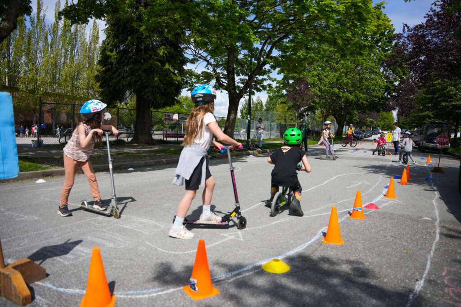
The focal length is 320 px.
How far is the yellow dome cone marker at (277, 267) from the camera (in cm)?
334.4
